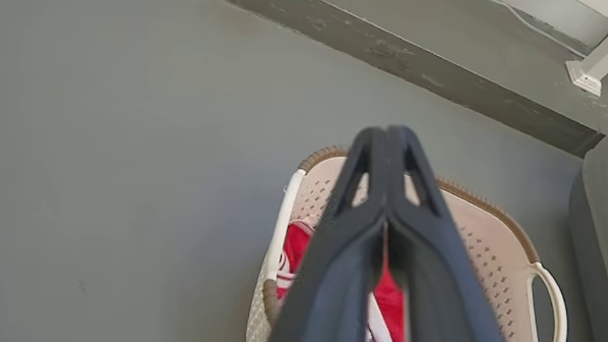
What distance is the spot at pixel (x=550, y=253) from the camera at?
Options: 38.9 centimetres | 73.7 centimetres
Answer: 73.7 centimetres
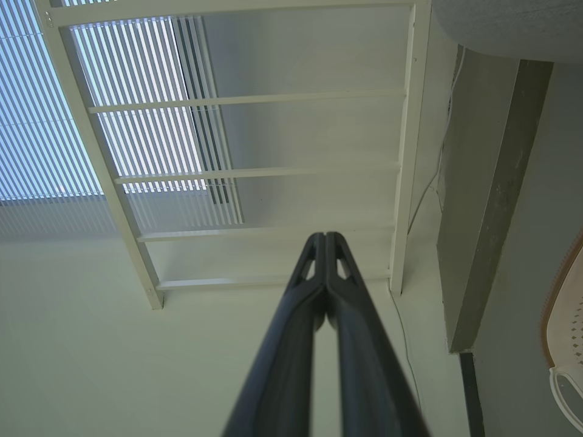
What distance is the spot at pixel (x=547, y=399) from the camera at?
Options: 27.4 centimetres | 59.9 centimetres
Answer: 59.9 centimetres
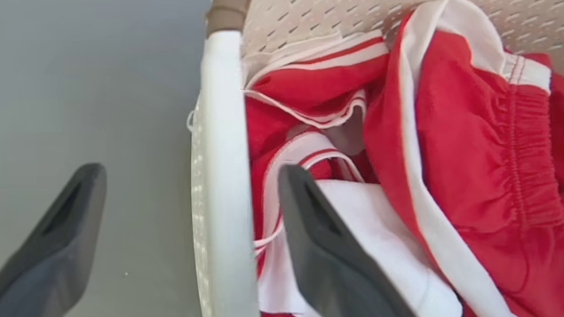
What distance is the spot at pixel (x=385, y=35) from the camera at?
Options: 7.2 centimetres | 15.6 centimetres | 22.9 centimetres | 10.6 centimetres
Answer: 22.9 centimetres
